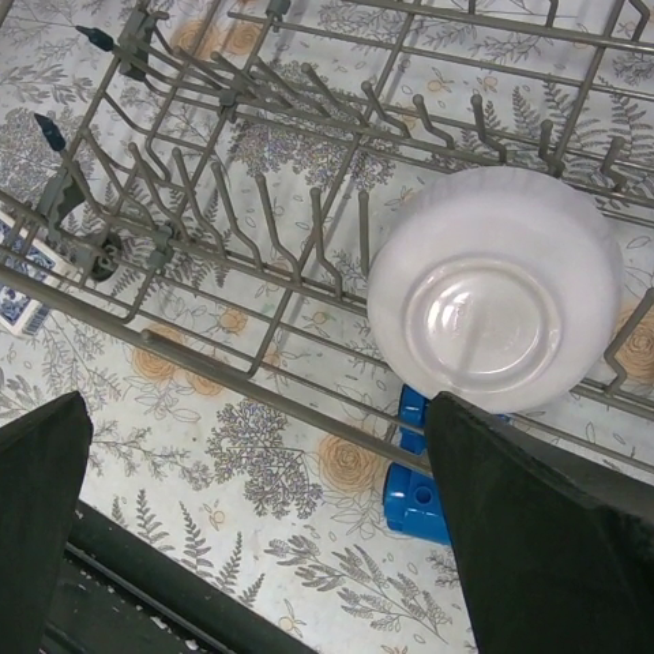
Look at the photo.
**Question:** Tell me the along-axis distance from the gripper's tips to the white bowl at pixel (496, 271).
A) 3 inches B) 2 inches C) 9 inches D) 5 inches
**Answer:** A

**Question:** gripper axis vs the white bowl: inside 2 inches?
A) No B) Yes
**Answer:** A

